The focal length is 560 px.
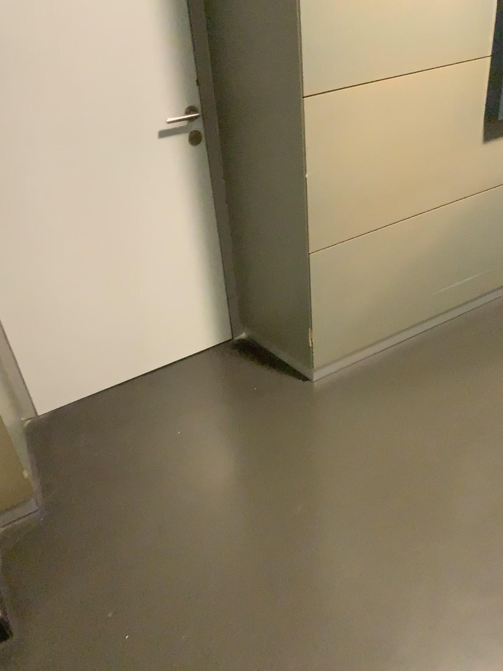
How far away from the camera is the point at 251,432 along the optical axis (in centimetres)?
207

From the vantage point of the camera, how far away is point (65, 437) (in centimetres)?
212

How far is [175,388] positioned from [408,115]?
4.47ft

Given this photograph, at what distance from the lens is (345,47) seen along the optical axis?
66.2 inches

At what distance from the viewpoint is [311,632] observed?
1.41 metres

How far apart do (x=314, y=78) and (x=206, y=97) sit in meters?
0.50

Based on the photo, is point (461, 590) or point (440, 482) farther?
point (440, 482)

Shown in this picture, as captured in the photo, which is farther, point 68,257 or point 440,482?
point 68,257

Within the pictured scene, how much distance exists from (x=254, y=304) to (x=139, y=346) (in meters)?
0.52

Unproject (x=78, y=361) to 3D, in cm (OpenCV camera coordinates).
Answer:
(-69, 13, 223)

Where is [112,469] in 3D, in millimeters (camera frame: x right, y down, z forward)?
(-483, 494, 1964)

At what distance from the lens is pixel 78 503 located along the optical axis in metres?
1.85

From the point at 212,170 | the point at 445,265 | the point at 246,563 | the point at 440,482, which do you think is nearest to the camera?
the point at 246,563

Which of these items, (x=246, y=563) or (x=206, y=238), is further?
(x=206, y=238)

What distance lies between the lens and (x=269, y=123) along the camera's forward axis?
1803 mm

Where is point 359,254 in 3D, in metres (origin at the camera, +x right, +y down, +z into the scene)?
(0.40, -0.28, 2.09)

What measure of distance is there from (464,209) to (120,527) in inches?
69.4

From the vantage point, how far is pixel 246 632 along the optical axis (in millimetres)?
1428

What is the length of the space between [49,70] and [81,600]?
1569 millimetres

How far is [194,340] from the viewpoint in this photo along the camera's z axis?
2484 mm

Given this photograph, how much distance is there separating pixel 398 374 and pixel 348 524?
0.78m

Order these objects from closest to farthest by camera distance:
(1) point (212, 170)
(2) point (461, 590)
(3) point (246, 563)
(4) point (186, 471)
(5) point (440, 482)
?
(2) point (461, 590) → (3) point (246, 563) → (5) point (440, 482) → (4) point (186, 471) → (1) point (212, 170)

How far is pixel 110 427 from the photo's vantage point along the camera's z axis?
2.15 m
